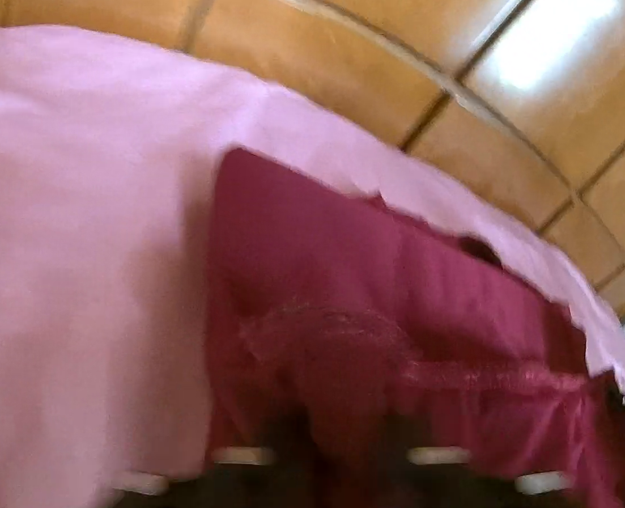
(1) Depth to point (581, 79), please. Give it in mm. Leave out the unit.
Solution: 420
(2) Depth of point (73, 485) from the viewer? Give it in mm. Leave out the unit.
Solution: 86
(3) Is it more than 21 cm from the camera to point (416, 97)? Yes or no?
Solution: yes
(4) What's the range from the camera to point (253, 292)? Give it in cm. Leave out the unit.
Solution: 16.5
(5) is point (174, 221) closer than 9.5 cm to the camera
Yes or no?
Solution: no
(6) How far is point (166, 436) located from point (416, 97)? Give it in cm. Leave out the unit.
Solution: 54.3
